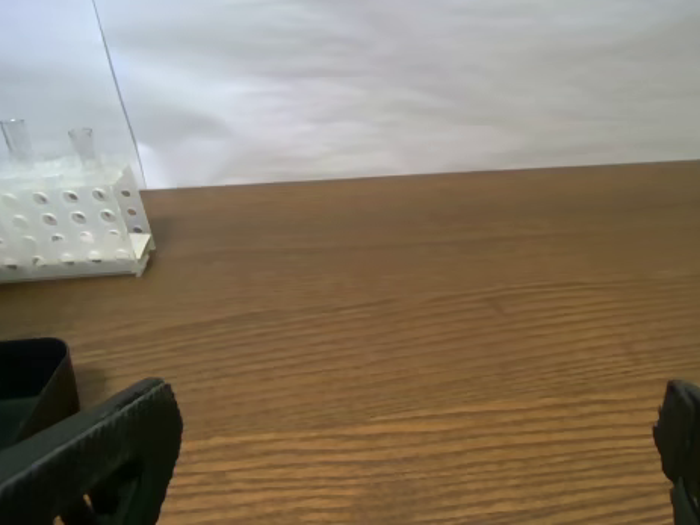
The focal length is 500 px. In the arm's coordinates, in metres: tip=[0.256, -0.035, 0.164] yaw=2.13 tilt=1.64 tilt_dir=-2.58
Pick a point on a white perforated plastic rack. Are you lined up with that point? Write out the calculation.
White perforated plastic rack: at (37, 220)
Where the gripper would land if lowered straight down: below the picture
Error right in the picture ≈ -0.329 m
Error up in the picture ≈ 0.267 m
Picture right, in the arm's axes = (cos(yaw), sin(yaw)) = (cos(2.13), sin(2.13)) = (-0.531, 0.848)
Picture up, in the arm's axes = (-sin(yaw), cos(yaw)) = (-0.848, -0.531)
Move = error right × picture right + error up × picture up = -0.329 × (-0.531, 0.848) + 0.267 × (-0.848, -0.531) = (-0.052, -0.421) m
Goal = tip + move = (0.256, -0.035) + (-0.052, -0.421) = (0.204, -0.456) m
Distance to move = √((-0.052)² + (-0.421)²) = 0.424 m
Lined up (within 0.02 m)? 0.424 ≥ 0.02, so no
